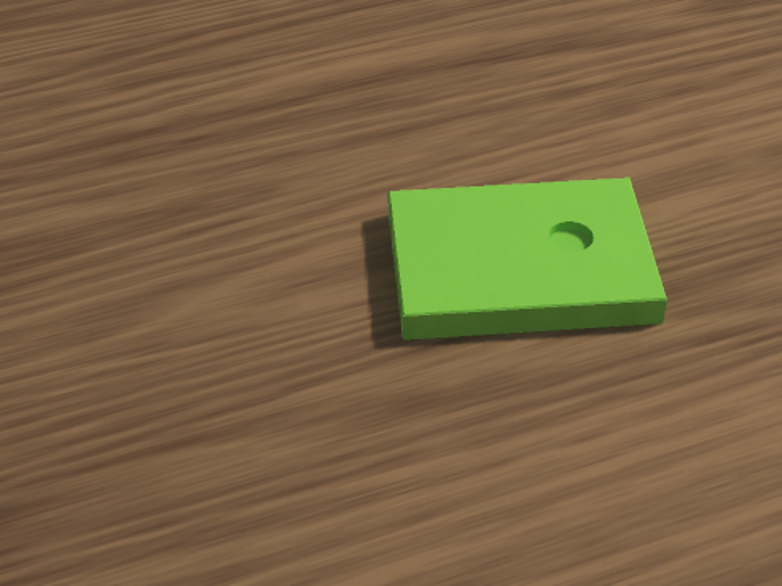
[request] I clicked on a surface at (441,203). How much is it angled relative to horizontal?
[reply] around 0°
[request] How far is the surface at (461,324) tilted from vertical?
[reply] around 0°
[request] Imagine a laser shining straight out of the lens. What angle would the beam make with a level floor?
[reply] around 44°
